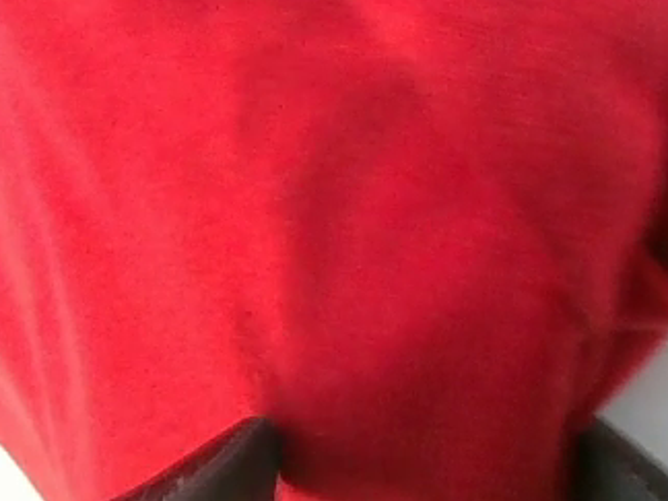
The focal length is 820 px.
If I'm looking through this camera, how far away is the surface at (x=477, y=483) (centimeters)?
11.2 cm
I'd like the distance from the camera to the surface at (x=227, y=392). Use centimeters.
13.9 cm
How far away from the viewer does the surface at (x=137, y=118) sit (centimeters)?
12.8 cm
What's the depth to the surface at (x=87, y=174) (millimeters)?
139 mm
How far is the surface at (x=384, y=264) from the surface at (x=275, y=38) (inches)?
1.3 in
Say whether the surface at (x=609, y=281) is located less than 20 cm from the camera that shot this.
yes
